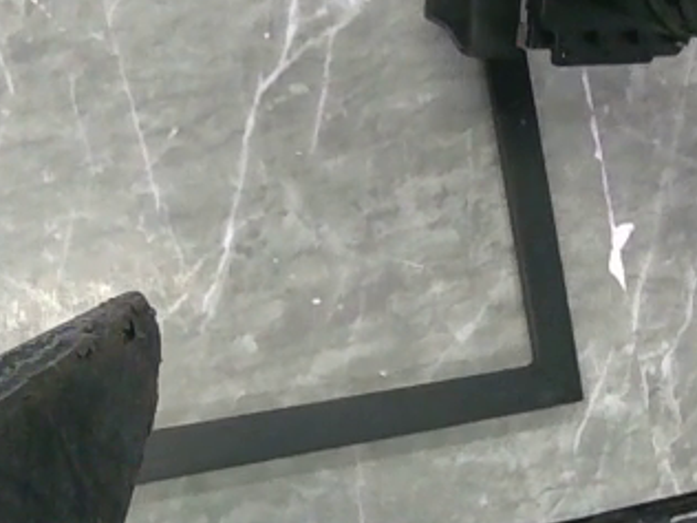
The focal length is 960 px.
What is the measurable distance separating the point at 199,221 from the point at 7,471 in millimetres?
331

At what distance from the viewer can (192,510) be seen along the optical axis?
421 millimetres

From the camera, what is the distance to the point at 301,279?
0.438 meters

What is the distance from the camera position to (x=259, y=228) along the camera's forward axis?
1.437ft

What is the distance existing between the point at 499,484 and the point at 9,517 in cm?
35.5

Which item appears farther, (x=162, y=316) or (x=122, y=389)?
(x=162, y=316)

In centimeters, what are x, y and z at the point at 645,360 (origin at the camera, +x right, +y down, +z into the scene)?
(14.6, 4.9, 45.5)

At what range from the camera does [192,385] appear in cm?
42.6

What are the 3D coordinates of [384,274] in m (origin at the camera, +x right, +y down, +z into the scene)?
(0.018, 0.006, 0.443)

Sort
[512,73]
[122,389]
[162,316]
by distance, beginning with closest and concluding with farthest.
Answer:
[122,389] → [162,316] → [512,73]

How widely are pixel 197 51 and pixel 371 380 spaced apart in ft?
0.556

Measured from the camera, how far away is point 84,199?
0.429 meters

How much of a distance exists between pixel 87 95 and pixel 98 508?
33.1 cm

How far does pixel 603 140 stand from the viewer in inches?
18.31

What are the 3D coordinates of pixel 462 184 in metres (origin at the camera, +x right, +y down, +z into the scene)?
(0.055, -0.037, 0.453)

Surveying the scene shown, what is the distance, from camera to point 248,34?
44.7 centimetres

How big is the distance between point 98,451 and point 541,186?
1.159ft

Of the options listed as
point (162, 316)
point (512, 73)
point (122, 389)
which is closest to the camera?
point (122, 389)

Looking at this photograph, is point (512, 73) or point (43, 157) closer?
point (43, 157)

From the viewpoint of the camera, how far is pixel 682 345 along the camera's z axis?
45.8 cm

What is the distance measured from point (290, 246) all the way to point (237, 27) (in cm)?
10.5

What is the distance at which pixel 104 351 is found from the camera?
132 mm

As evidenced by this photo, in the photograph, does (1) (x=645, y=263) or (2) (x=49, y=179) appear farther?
(1) (x=645, y=263)
